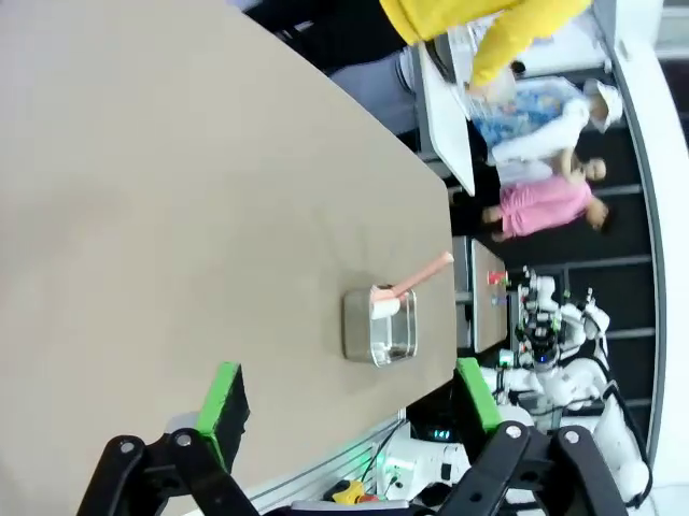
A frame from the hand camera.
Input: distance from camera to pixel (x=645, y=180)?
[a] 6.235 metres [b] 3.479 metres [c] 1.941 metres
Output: b
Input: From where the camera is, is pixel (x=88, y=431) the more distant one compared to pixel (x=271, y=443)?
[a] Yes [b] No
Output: b
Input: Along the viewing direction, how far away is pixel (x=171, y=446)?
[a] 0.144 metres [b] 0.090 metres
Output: b
